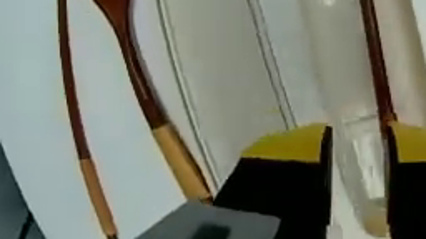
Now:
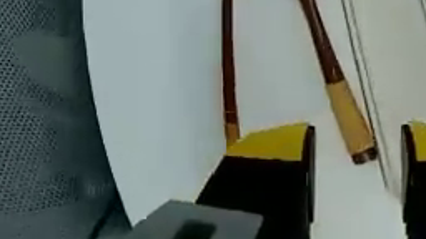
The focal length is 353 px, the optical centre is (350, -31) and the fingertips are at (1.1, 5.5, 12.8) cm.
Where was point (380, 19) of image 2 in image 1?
[204, 39]
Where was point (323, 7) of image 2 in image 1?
[141, 37]
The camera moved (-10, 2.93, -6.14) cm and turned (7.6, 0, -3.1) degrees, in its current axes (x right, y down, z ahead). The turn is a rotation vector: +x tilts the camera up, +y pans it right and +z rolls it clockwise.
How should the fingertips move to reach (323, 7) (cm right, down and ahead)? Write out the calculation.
Match in image 1: (141, 37)
Lens distortion: too large to triangulate
Depth: about 22.3 cm
Right of the camera = (x - centre x) * depth / focal length = (323 - 350) * 22.3 / 353 = -1.7 cm
Down from the camera = (y - centre y) * depth / focal length = (7 - (-31)) * 22.3 / 353 = 2.4 cm
From the fingertips = (right, down, depth) - fingertips = (-1.7, 2.4, 22.3) - (1.1, 5.5, 12.8) = (-2.8, -3.1, 9.5) cm
Between the fingers? no
